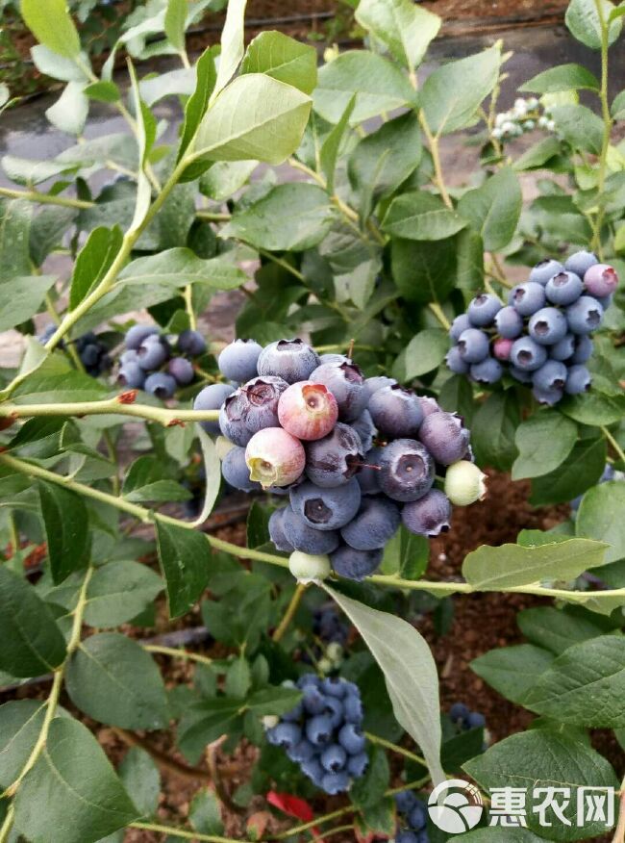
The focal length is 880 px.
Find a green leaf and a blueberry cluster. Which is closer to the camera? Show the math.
Green leaf: at (402, 675), depth ≈ 22.5 cm
Blueberry cluster: at (335, 451), depth ≈ 19.9 cm
Depths: 19.9 < 22.5
Closer to the camera: blueberry cluster
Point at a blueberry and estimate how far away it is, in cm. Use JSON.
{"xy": [326, 504], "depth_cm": 20.7}
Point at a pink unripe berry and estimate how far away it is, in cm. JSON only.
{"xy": [274, 457], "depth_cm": 19.6}
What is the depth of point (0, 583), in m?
0.26
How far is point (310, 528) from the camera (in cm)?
21.8
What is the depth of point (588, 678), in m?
0.26
